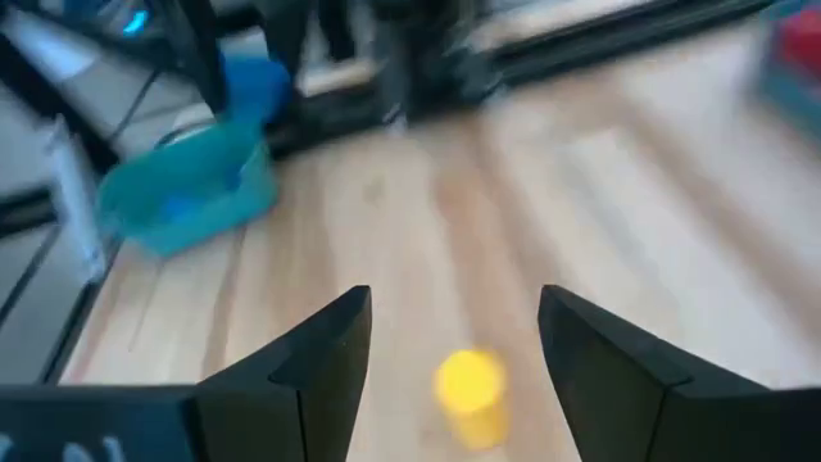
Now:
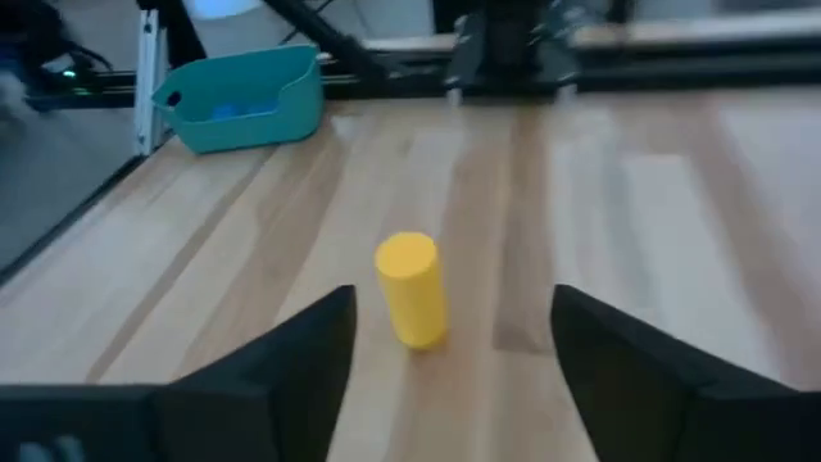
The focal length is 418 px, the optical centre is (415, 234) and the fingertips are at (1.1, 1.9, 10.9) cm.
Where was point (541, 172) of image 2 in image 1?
[510, 178]
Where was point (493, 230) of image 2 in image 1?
[497, 247]
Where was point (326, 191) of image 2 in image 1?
[324, 256]
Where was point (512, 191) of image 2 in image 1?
[494, 204]
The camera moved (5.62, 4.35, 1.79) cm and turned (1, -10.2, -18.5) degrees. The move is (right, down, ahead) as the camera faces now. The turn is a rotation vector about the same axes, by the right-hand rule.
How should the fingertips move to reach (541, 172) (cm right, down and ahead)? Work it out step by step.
Match in image 1: (510, 178)
Lens distortion: small
With the camera's turn undone = (510, 178) rotated by (-1, 10.2, 18.5) degrees = (604, 229)
Shift in x = 604 - 541 = 63 px
Pixels from centre = 604 - 415 = 189 px
Depth = (focal length * move right - pixels from centre * move ahead) / shift = (418 * 5.62 - 189 * 1.79) / 63 = (2349.16 - 338.31) / 63 = 2010.85 / 63 = 31.9 cm
Right of the camera = (x - centre x) * depth / focal length = (541 - 415) * 31.9 / 418 = 9.6 cm
Down from the camera = (y - centre y) * depth / focal length = (172 - 234) * 31.9 / 418 = -4.7 cm
Offset = (right, down, depth) - fingertips = (9.6, -4.7, 31.9) - (1.1, 1.9, 10.9) = (8.5, -6.6, 21.0) cm
Is that point where the fingertips would close? no
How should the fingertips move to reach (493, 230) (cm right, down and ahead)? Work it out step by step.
Match in image 1: (497, 247)
Lens distortion: small
With the camera's turn undone = (497, 247) rotated by (-1, 10.2, 18.5) degrees = (567, 294)
Shift in x = 567 - 493 = 74 px
Pixels from centre = 567 - 415 = 152 px
Depth = (focal length * move right - pixels from centre * move ahead) / shift = (418 * 5.62 - 152 * 1.79) / 74 = (2349.16 - 272.08) / 74 = 2077.08 / 74 = 28.1 cm
Right of the camera = (x - centre x) * depth / focal length = (493 - 415) * 28.1 / 418 = 5.2 cm
Down from the camera = (y - centre y) * depth / focal length = (230 - 234) * 28.1 / 418 = -0.3 cm
Offset = (right, down, depth) - fingertips = (5.2, -0.3, 28.1) - (1.1, 1.9, 10.9) = (4.1, -2.2, 17.2) cm
Is that point where the fingertips would close? no
